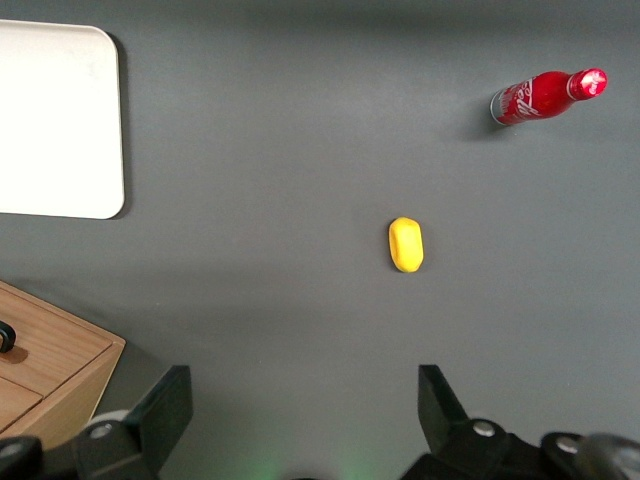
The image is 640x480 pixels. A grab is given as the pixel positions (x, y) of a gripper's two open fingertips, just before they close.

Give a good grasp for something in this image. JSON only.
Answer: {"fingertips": [[382, 247], [425, 239]]}

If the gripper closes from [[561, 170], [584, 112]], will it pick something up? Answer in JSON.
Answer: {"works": false, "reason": "misses"}

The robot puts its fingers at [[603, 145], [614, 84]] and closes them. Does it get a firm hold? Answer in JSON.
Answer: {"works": false, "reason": "misses"}

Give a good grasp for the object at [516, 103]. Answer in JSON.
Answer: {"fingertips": [[563, 65], [570, 114]]}

